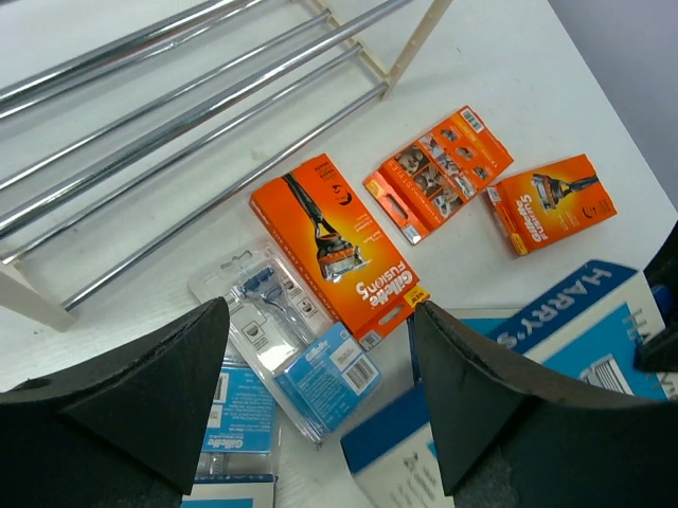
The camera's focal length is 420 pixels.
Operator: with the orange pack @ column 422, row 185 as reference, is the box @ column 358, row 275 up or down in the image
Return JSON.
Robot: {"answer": "down"}
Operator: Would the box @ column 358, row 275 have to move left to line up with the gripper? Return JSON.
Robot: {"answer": true}
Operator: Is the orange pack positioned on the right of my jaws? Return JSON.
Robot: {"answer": true}
